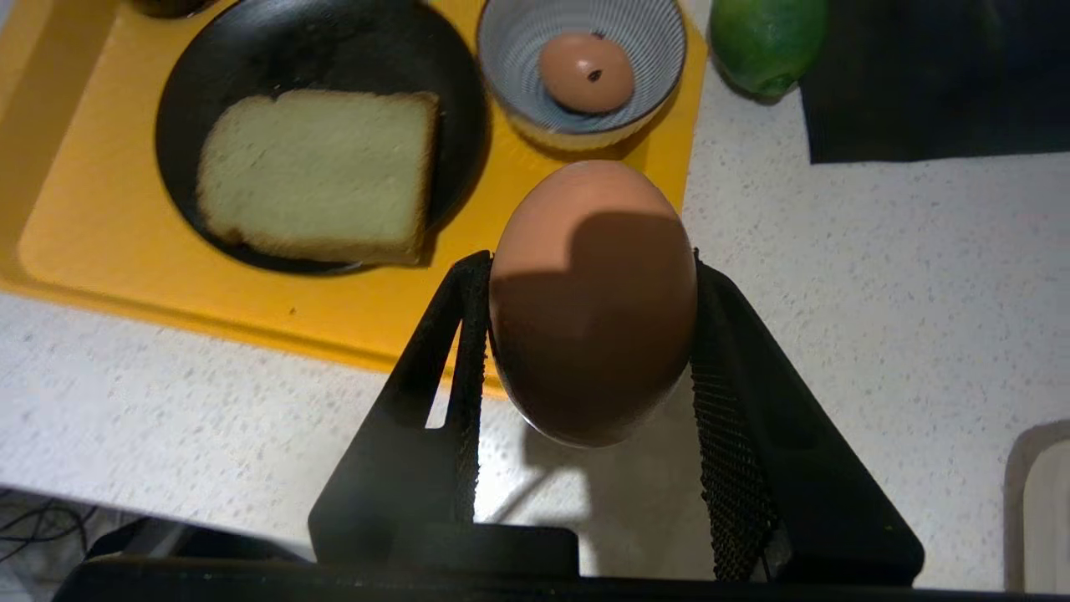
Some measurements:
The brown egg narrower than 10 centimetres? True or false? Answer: True
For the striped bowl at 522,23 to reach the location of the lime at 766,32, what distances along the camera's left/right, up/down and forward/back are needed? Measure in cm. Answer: Right: 14.2 centimetres, down: 0.4 centimetres, back: 0.1 centimetres
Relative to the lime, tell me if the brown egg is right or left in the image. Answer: Left
